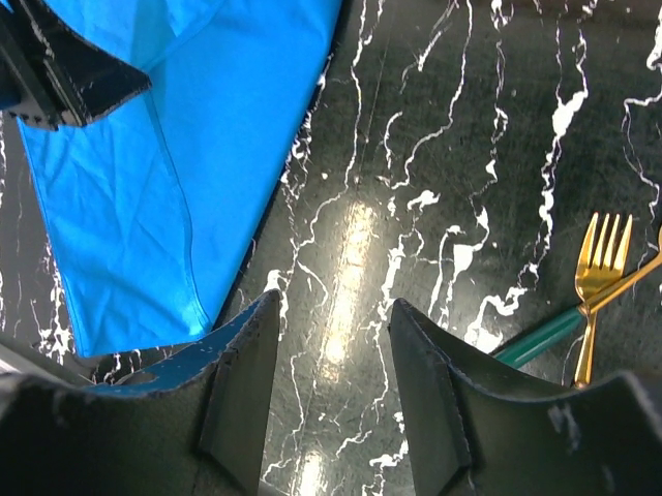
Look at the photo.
<question>Given pixel (x=426, y=452) and pixel (x=641, y=44), return the one closer to the camera.</question>
<answer>pixel (x=426, y=452)</answer>
<question>what depth is pixel (x=219, y=320) at
Report lengths in centimeters. Number only.</question>
<answer>37.4</answer>
<question>Pixel (x=453, y=255) closer than 50 centimeters to the lens? Write 1 for yes and 0 for no.</question>
<answer>1</answer>
<question>quick q: pixel (x=337, y=431) farther from cam than pixel (x=602, y=98)? Write 1 for yes and 0 for no.</question>
<answer>1</answer>
